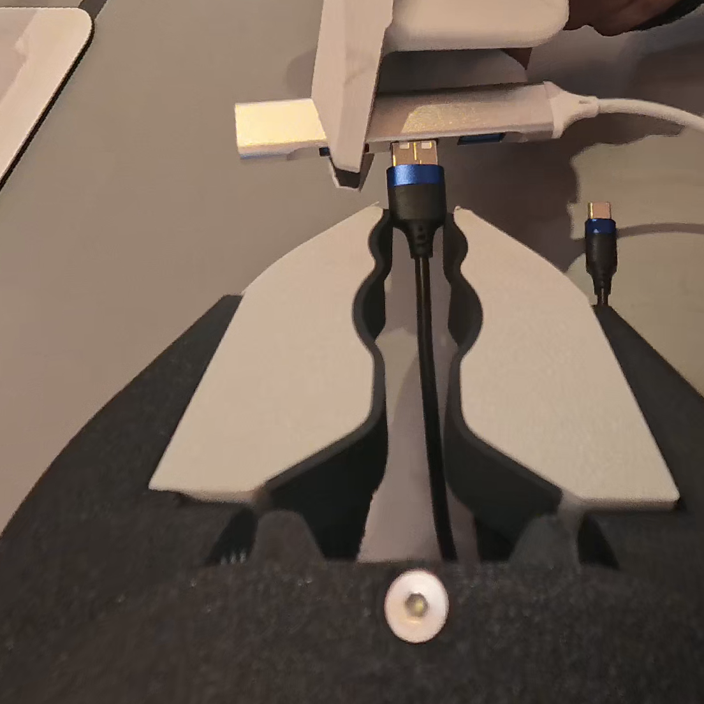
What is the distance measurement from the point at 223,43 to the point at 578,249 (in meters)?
0.235

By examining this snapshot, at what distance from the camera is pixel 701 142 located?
0.167 m

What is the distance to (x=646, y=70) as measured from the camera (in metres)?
0.180

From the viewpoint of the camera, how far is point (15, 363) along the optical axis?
276 millimetres

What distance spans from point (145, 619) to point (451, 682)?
0.094 feet

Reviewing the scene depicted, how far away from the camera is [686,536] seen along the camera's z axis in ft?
0.196

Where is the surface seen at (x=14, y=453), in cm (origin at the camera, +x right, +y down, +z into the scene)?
(-14.4, 3.9, 26.2)

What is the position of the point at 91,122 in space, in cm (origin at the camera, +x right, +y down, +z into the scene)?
(-15.0, -13.8, 30.6)

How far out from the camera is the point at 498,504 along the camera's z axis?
7.5 cm

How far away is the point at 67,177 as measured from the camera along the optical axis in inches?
11.80

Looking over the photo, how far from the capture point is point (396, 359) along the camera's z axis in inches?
7.87

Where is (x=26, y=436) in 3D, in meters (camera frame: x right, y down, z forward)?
(-0.140, 0.032, 0.262)

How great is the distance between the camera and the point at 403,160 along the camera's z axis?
12.6cm

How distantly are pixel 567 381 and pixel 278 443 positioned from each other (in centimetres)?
4.3

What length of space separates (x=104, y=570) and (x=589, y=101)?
14.0cm

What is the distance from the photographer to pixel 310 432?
0.075 m
